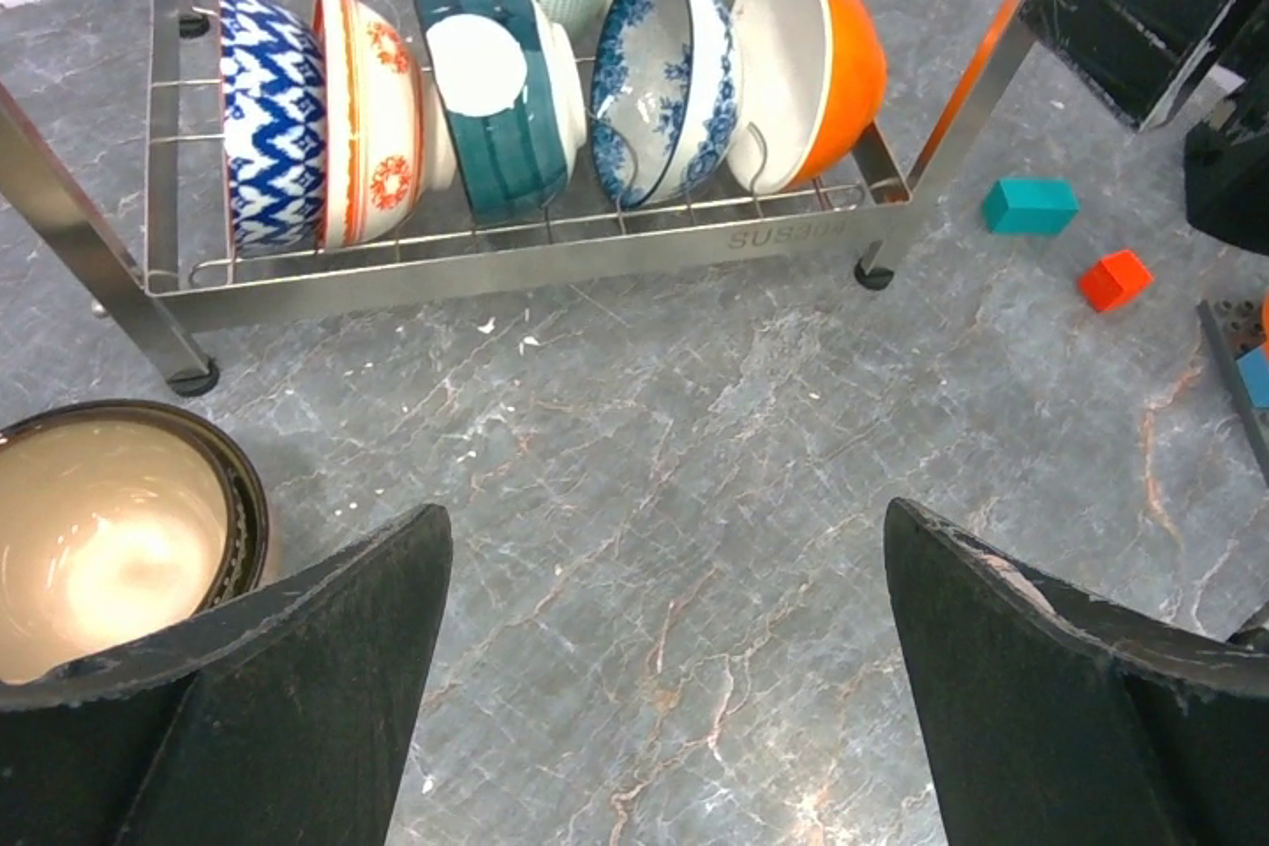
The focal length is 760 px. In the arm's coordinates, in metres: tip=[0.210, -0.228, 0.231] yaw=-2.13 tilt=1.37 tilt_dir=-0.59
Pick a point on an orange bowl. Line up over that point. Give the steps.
Orange bowl: at (857, 78)
Where the gripper would land: (606, 695)
Gap right in the picture ≈ 0.104 m
Gap up in the picture ≈ 0.262 m
Picture right, in the arm's axes = (cos(yaw), sin(yaw)) = (cos(-2.13), sin(-2.13)) = (-0.531, -0.848)
Picture up, in the arm's axes = (-sin(yaw), cos(yaw)) = (0.848, -0.531)
Move = gap right · picture right + gap up · picture up = 0.104 · (-0.531, -0.848) + 0.262 · (0.848, -0.531) = (0.167, -0.227) m
Target = tip + move = (0.210, -0.228) + (0.167, -0.227) = (0.377, -0.455) m
Length of the move = √(0.167² + (-0.227)²) = 0.282 m
Lined up already (within 0.02 m)? 0.282 ≥ 0.02, so no
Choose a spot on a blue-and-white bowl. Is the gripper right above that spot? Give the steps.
Blue-and-white bowl: at (270, 48)
Where the gripper would land: (606, 695)
Gap right in the picture ≈ -0.150 m
Gap up in the picture ≈ 0.225 m
Picture right, in the arm's axes = (cos(yaw), sin(yaw)) = (cos(-2.13), sin(-2.13)) = (-0.531, -0.848)
Picture up, in the arm's axes = (-sin(yaw), cos(yaw)) = (0.848, -0.531)
Move = gap right · picture right + gap up · picture up = -0.150 · (-0.531, -0.848) + 0.225 · (0.848, -0.531) = (0.270, 0.008) m
Target = tip + move = (0.210, -0.228) + (0.270, 0.008) = (0.480, -0.220) m
Length of the move = √(0.270² + 0.008²) = 0.270 m
Lined up (within 0.02 m)? 0.270 ≥ 0.02, so no
